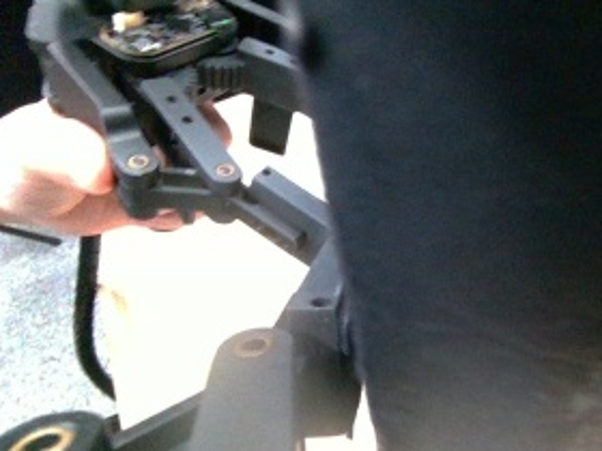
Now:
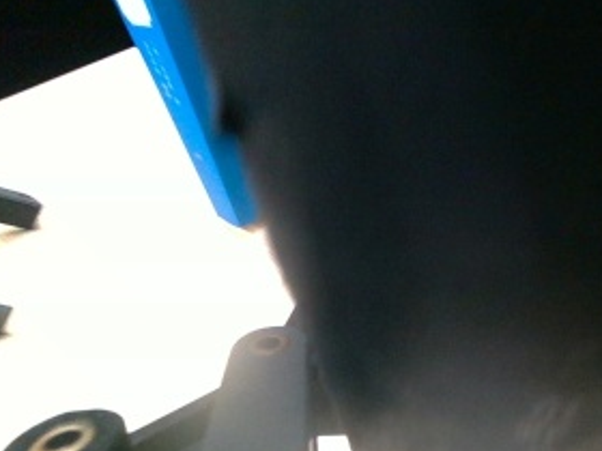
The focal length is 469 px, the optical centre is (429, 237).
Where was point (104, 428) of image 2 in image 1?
on the gripper
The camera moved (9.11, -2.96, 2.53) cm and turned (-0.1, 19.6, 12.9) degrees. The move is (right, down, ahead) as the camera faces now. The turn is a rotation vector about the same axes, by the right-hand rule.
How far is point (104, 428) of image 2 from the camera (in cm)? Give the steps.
Match in image 1: it moves with the camera, so can't triangulate
Estimated depth ≈ 5.9 cm
